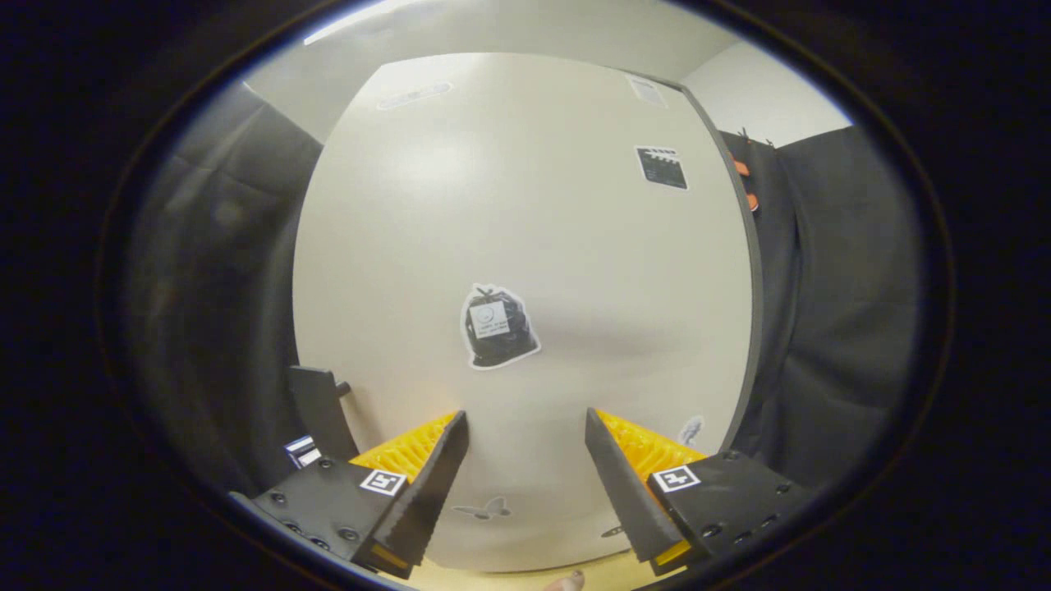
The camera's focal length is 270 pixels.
I'm curious how wide the black bag sticker at (502, 339) is. A rough figure will do.
Answer: 4 centimeters
Guess how far the black bag sticker at (502, 339) is from the lens.
(a) 37 centimeters
(b) 24 centimeters
(c) 15 centimeters
(d) 58 centimeters
Answer: (c)
